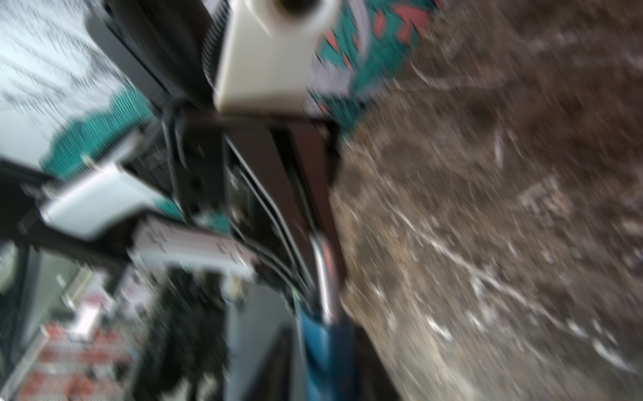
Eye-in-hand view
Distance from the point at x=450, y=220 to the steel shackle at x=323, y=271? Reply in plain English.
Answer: The point at x=450, y=220 lies at a distance from the steel shackle at x=323, y=271 of about 299 mm.
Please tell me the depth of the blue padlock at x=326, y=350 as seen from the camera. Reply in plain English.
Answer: The distance from the camera to the blue padlock at x=326, y=350 is 73 mm.
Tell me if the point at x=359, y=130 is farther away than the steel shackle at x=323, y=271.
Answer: yes
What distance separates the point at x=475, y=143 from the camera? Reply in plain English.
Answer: From the viewpoint of this photo, the point at x=475, y=143 is 327 mm away.
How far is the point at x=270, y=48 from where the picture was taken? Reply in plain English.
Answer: The distance from the camera to the point at x=270, y=48 is 106 mm.
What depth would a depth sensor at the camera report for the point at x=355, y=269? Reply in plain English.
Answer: The distance between the lens and the point at x=355, y=269 is 428 mm.
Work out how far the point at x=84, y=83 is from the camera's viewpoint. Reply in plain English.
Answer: From the lens, the point at x=84, y=83 is about 476 mm away.
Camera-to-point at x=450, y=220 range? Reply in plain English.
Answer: The estimated depth of the point at x=450, y=220 from the camera is 316 mm.
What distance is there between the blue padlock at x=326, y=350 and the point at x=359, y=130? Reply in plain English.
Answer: The point at x=359, y=130 lies at a distance from the blue padlock at x=326, y=350 of about 567 mm.
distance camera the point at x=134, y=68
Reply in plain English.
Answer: From the lens, the point at x=134, y=68 is about 157 mm away.
